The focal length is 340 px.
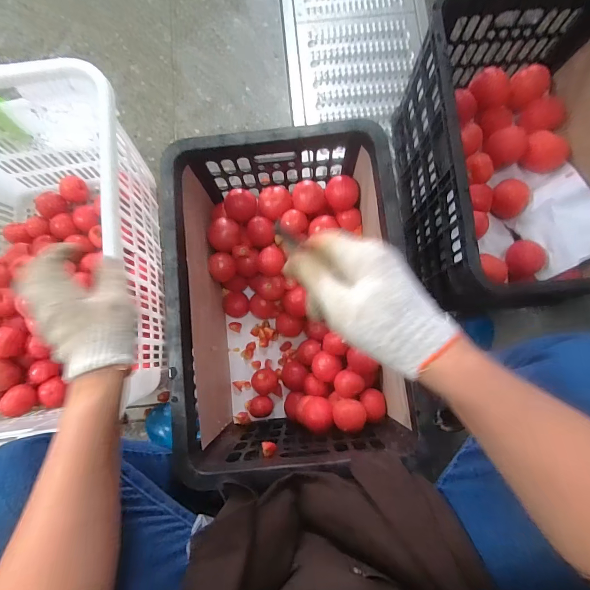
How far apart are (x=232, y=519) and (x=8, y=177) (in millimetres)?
971

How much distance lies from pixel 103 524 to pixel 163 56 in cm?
112.0

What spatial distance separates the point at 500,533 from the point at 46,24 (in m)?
1.564

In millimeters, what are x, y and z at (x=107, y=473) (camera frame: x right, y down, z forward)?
(-166, 158, 300)

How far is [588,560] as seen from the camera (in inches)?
8.54

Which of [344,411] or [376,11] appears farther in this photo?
[376,11]

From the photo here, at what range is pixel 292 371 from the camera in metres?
0.738

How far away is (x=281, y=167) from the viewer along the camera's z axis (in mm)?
632

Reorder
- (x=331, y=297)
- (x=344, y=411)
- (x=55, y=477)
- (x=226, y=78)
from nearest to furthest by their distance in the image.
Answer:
1. (x=331, y=297)
2. (x=55, y=477)
3. (x=344, y=411)
4. (x=226, y=78)

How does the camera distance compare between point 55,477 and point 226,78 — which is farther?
point 226,78

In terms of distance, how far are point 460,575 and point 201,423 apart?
0.370 meters

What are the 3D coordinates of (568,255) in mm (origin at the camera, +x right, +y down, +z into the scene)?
(582, -84, 721)

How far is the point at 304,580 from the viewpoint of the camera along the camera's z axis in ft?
1.065

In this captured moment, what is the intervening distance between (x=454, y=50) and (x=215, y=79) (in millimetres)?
608

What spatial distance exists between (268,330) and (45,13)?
1194 millimetres

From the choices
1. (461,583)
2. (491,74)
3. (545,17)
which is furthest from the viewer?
(491,74)

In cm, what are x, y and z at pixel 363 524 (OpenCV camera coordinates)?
(7.5, 25.3, 37.3)

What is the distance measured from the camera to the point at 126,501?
35.8 cm

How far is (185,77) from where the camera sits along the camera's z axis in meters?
0.947

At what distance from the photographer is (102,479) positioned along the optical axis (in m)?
0.296

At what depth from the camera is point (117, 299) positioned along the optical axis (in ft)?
1.052

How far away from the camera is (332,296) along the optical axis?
237mm
